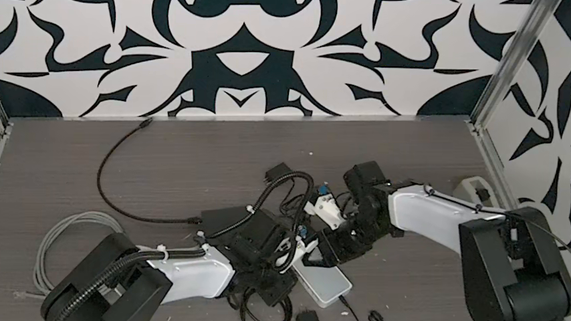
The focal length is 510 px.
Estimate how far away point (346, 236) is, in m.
0.876
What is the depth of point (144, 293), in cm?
52.2
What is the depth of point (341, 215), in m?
0.926
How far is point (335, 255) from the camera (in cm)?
87.9
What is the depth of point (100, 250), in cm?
55.9
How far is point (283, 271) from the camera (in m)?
0.851
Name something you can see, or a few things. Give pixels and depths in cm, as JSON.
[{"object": "grey coiled ethernet cable", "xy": [52, 233], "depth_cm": 101.6}]
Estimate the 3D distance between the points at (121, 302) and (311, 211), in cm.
50.9
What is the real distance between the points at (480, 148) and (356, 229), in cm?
56.7
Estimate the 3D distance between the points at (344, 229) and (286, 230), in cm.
14.6
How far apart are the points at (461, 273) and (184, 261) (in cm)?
32.2
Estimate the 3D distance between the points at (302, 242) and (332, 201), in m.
0.110
